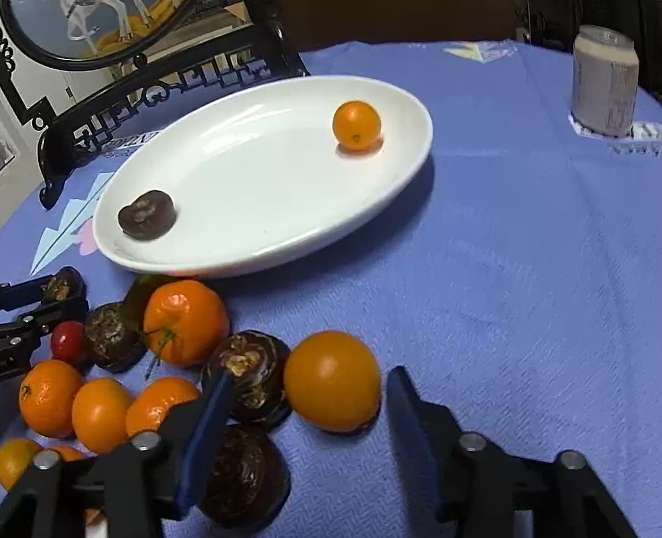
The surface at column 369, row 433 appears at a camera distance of 12.6 cm.
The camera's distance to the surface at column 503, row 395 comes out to 12.3 cm.
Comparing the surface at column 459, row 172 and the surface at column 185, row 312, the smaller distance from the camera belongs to the surface at column 185, row 312.
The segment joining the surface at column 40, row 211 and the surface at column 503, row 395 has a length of 53.9 cm.
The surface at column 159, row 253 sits 21.2 cm from the camera.
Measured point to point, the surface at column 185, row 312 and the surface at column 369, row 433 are 9.2 cm apart.
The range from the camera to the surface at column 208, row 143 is 31.0 cm.
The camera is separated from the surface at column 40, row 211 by 36.2 cm.
